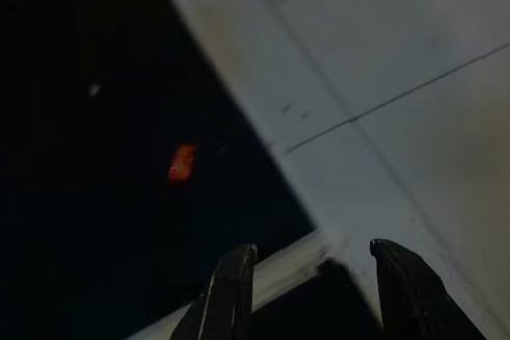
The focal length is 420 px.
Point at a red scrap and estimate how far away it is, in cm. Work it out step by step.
Position in the image: (182, 159)
Opposite edges: (177, 182), (186, 145)
Apparent span = sqrt((186 - 177)**2 + (182 - 145)**2) = 38 px
Physical span ~ 8.2 cm
Distance from the camera = focal length * physical span / apparent span = 420 * 8.2 / 38 = 90.6 cm
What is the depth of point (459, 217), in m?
0.83
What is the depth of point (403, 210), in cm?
84.4
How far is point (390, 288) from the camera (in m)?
0.10
